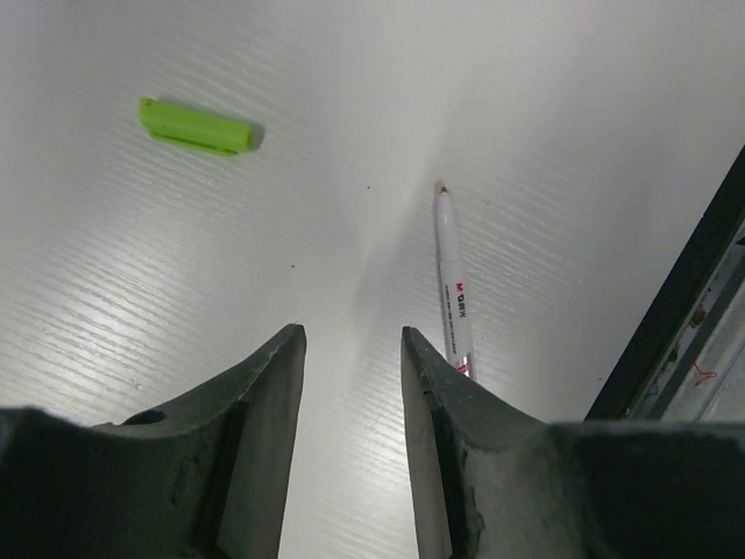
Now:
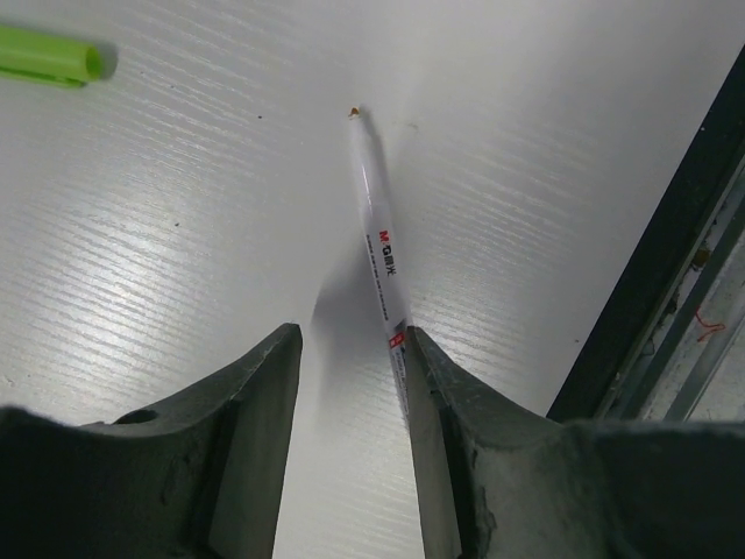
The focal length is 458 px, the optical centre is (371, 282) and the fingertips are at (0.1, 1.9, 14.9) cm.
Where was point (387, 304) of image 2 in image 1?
[456, 341]
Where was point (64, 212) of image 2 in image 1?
[210, 254]
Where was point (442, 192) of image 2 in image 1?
[505, 255]
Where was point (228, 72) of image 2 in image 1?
[347, 151]
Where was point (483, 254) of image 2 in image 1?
[530, 305]
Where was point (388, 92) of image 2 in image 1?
[469, 176]
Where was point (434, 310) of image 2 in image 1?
[490, 348]
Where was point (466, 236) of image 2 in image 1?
[519, 291]
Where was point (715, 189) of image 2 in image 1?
[710, 263]
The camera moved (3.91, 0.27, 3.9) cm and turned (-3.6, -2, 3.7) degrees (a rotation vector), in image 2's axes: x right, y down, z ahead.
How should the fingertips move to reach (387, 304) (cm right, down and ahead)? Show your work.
Match in image 1: (456, 341)
Lens distortion: small
Without the rotation = (456, 341) rotated by (3.6, 2, -3.7) degrees = (475, 306)
Disparity in x = 475 - 387 = 88 px
Pixels from centre = 475 - 371 = 104 px
Depth = (focal length × move right - pixels from centre × move ahead) / disparity = (458 × 3.91 - 104 × 3.9) / 88 = (1790.78 - 405.6) / 88 = 1385.18 / 88 = 15.7 cm
Right of the camera = (x - centre x) × depth / focal length = (387 - 371) × 15.7 / 458 = 0.5 cm
Down from the camera = (y - centre y) × depth / focal length = (304 - 282) × 15.7 / 458 = 0.8 cm
Offset = (right, down, depth) - fingertips = (0.5, 0.8, 15.7) - (0.1, 1.9, 14.9) = (0.4, -1.1, 0.8) cm
Would the fingertips close on that exact spot? maybe
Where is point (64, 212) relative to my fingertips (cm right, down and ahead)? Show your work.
Match in image 1: (210, 254)
Lens distortion: small
Without the rotation = (210, 254) rotated by (3.6, 2, -3.7) degrees = (225, 235)
Disparity in x = 225 - 64 = 161 px
Pixels from centre = 225 - 371 = -146 px
Depth = (focal length × move right - pixels from centre × move ahead) / disparity = (458 × 3.91 - (-146) × 3.9) / 161 = (1790.78 - (-569.4)) / 161 = 2360.18 / 161 = 14.7 cm
Right of the camera ≈ -10.0 cm
Down from the camera ≈ -2.3 cm
Offset = (right, down, depth) - fingertips = (-10.0, -2.3, 14.7) - (0.1, 1.9, 14.9) = (-10.1, -4.2, -0.2) cm
Would the fingertips close on that exact spot? no
